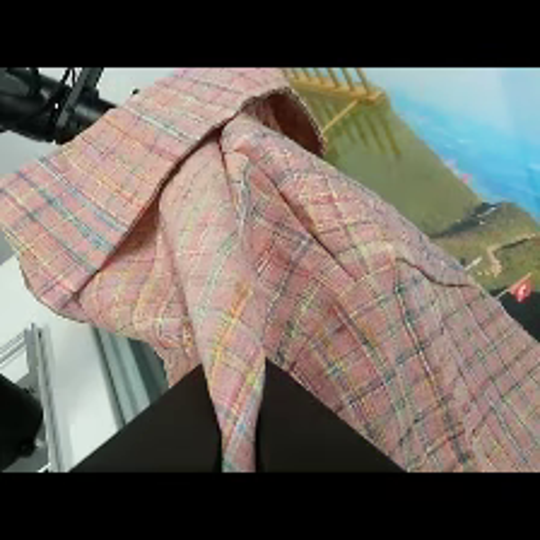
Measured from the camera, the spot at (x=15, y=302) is 971 mm away.
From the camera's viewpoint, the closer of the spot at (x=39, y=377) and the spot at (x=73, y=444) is the spot at (x=73, y=444).
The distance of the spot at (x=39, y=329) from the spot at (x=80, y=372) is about 175 mm.
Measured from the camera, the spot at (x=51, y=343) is 815 mm away.
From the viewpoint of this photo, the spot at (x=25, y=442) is 677 mm away.
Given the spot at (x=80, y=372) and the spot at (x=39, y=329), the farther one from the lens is the spot at (x=39, y=329).
